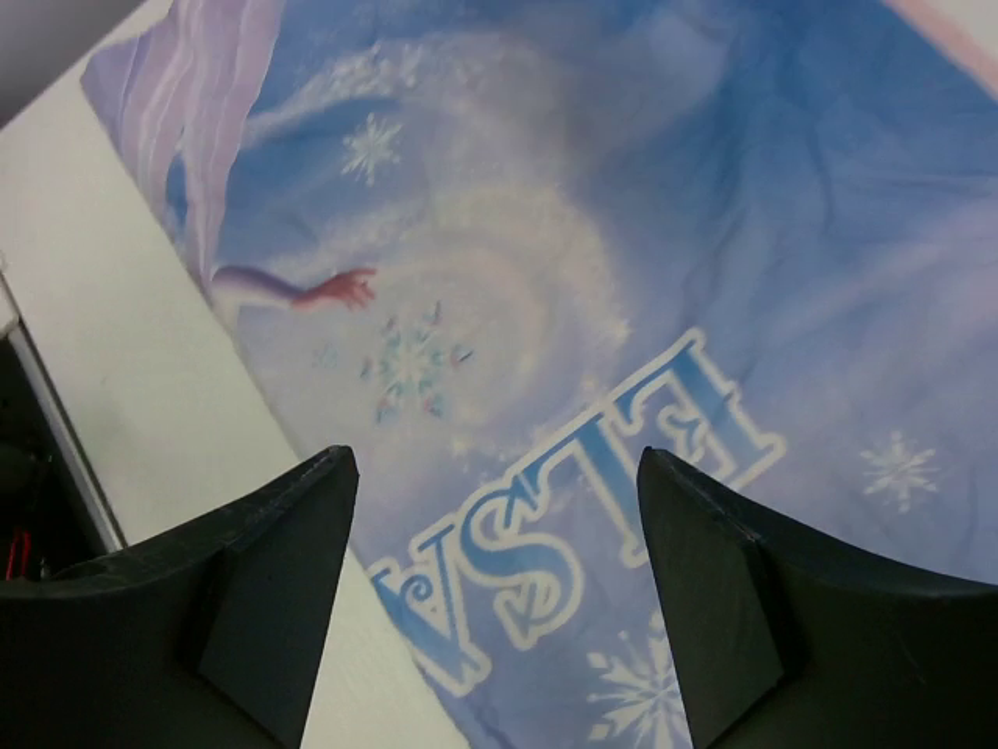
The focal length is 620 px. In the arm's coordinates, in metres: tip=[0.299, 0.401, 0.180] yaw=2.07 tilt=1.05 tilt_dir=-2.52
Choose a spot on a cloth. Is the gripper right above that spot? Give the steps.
Cloth: at (507, 245)
Going straight down, the gripper lands at: (570, 471)
Offset right in the image ≈ -0.031 m
Offset up in the image ≈ 0.122 m
Image right, in the arm's axes = (cos(yaw), sin(yaw)) = (cos(2.07), sin(2.07)) = (-0.479, 0.878)
Image up, in the arm's axes = (-sin(yaw), cos(yaw)) = (-0.878, -0.479)
Move = offset right * image right + offset up * image up = -0.031 * (-0.479, 0.878) + 0.122 * (-0.878, -0.479) = (-0.092, -0.086) m
New position = tip + move = (0.299, 0.401) + (-0.092, -0.086) = (0.207, 0.315) m
Length of the move = sqrt((-0.092)^2 + (-0.086)^2) = 0.126 m
Lined up (within 0.02 m)? 0.126 >= 0.02, so no
